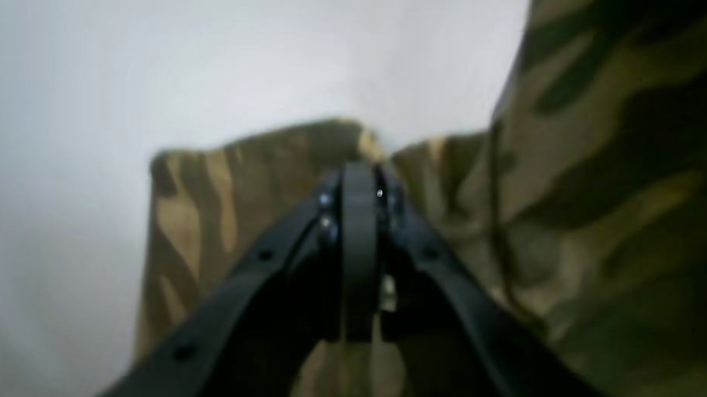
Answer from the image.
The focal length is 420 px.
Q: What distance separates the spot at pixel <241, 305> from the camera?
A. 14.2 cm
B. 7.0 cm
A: B
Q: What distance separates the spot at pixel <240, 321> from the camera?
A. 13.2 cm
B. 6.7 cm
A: B
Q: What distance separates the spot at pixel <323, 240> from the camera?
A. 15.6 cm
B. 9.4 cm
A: B
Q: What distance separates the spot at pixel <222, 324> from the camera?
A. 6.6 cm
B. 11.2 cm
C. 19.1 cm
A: A
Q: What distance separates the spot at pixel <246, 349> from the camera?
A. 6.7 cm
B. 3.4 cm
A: A
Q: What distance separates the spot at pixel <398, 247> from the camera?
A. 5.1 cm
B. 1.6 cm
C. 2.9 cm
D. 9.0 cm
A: D
